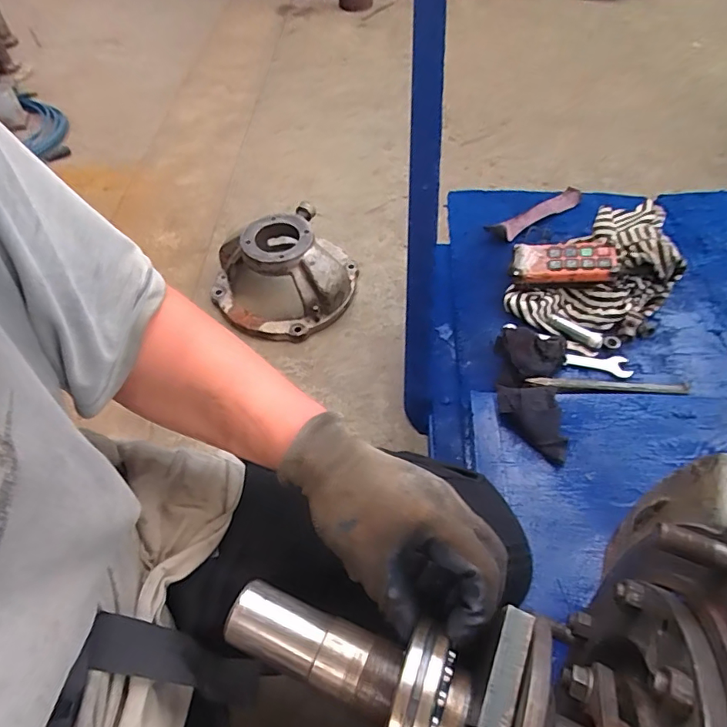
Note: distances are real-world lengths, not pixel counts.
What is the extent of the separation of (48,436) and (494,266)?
76.0cm

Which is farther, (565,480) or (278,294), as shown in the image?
(278,294)

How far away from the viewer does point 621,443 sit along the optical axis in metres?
0.663

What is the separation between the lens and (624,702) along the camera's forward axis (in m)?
0.312

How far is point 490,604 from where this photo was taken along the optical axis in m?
0.295

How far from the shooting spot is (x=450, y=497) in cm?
32.7

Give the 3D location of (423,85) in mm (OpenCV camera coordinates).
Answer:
(76, -350, 617)

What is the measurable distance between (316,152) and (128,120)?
2.446 feet

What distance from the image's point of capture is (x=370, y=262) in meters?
1.211

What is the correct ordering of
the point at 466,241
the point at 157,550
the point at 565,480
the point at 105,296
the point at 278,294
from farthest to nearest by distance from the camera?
the point at 278,294 → the point at 466,241 → the point at 565,480 → the point at 157,550 → the point at 105,296

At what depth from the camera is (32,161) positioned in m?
0.299

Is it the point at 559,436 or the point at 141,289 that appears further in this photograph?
the point at 559,436

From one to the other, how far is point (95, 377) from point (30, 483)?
0.111 metres

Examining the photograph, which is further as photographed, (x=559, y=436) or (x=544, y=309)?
(x=544, y=309)

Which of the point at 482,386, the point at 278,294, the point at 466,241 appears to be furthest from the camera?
the point at 278,294

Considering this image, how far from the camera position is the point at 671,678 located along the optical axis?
0.236 meters

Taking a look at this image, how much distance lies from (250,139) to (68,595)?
5.194 feet

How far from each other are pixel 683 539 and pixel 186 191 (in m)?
1.455

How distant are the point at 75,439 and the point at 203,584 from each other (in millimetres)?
177

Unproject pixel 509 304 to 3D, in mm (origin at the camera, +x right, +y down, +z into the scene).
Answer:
(242, -98, 814)

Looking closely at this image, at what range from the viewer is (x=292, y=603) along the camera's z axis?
13.39 inches

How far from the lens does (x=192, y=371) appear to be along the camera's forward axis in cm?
36.1

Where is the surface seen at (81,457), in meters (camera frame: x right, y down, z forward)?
(-0.170, 0.057, 0.295)
